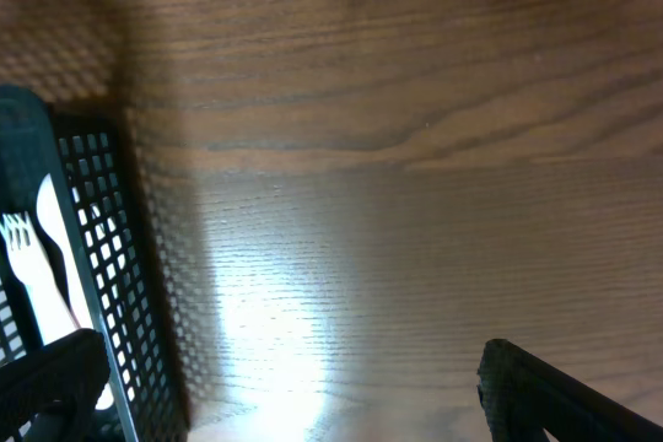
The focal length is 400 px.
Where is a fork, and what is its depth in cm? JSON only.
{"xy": [30, 264], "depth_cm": 27.4}
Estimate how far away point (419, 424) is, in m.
0.303
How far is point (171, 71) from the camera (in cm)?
24.9
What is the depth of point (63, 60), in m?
0.254
